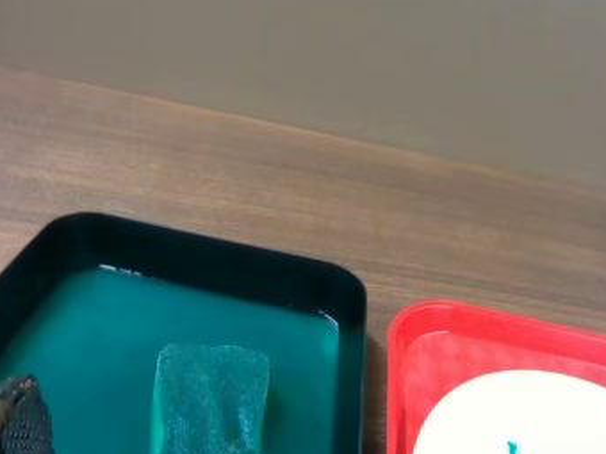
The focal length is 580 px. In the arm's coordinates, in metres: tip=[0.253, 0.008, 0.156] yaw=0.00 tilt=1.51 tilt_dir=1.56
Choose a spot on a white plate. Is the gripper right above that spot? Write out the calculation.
White plate: at (553, 449)
Spot straight below the gripper: below the image
Offset right in the image ≈ 0.154 m
Offset up in the image ≈ 0.137 m
Image right, in the arm's axes = (cos(yaw), sin(yaw)) = (cos(0.00), sin(0.00)) = (1.000, 0.000)
Image up, in the arm's axes = (-sin(yaw), cos(yaw)) = (0.000, 1.000)
Move = offset right × image right + offset up × image up = 0.154 × (1.000, 0.000) + 0.137 × (0.000, 1.000) = (0.154, 0.137) m
Target = tip + move = (0.253, 0.008) + (0.154, 0.137) = (0.407, 0.145) m
Distance to move = √(0.154² + 0.137²) = 0.206 m
Lined up (within 0.02 m)? 0.206 ≥ 0.02, so no
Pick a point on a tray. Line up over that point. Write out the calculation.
Tray: at (482, 346)
Spot straight below the gripper: below the image
Offset right in the image ≈ 0.131 m
Offset up in the image ≈ 0.213 m
Image right, in the arm's axes = (cos(yaw), sin(yaw)) = (cos(0.00), sin(0.00)) = (1.000, 0.000)
Image up, in the arm's axes = (-sin(yaw), cos(yaw)) = (0.000, 1.000)
Move = offset right × image right + offset up × image up = 0.131 × (1.000, 0.000) + 0.213 × (0.000, 1.000) = (0.131, 0.213) m
Target = tip + move = (0.253, 0.008) + (0.131, 0.213) = (0.384, 0.221) m
Distance to move = √(0.131² + 0.213²) = 0.250 m
Already lined up (within 0.02 m)? 0.250 ≥ 0.02, so no
